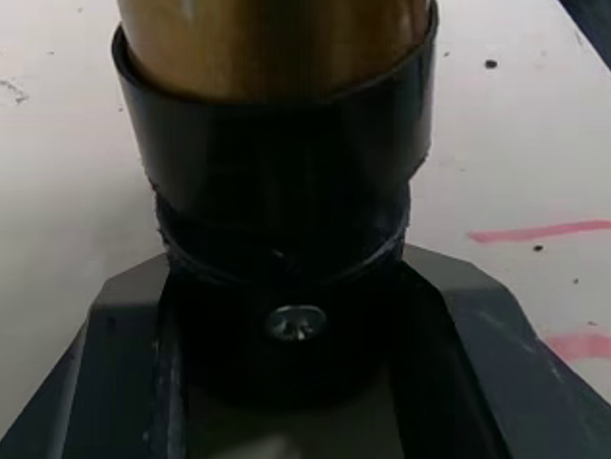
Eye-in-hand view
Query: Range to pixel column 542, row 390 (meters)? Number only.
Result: 0.069
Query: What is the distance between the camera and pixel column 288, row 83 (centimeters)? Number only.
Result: 6.2
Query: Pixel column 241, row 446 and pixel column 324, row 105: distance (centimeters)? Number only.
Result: 4.7
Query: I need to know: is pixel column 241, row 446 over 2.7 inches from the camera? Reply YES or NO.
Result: YES
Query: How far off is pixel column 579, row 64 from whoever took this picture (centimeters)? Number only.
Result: 14.8
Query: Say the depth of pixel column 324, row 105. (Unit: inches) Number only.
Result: 2.5
